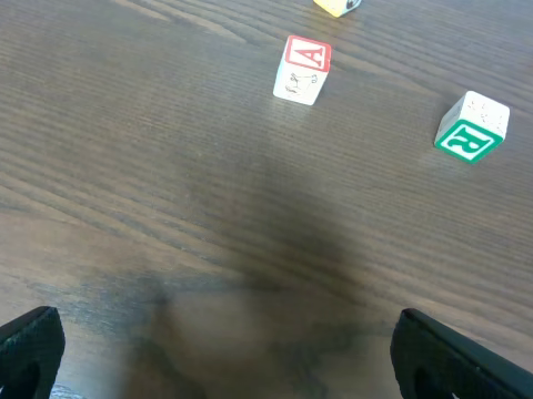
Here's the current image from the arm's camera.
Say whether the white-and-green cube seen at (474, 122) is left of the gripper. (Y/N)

N

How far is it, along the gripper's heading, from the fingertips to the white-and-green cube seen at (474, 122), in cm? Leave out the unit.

15.5

